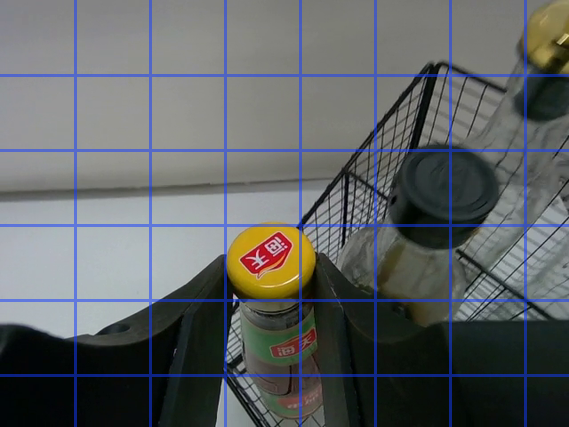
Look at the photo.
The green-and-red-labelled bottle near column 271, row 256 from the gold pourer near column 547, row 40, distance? 11.7cm
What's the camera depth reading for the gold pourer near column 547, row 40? 11.4cm
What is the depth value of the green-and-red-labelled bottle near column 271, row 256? 12.6cm
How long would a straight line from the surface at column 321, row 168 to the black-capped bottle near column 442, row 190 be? 38.7cm
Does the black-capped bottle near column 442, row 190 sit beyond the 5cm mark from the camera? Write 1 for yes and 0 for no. 1
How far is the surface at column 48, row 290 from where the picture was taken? 43.3cm
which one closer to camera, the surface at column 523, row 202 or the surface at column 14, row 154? the surface at column 523, row 202
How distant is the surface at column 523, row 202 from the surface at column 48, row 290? 49.9cm
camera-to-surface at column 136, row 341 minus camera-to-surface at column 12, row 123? -37.7cm
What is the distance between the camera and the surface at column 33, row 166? 50.1cm
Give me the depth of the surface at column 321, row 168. 49.1cm
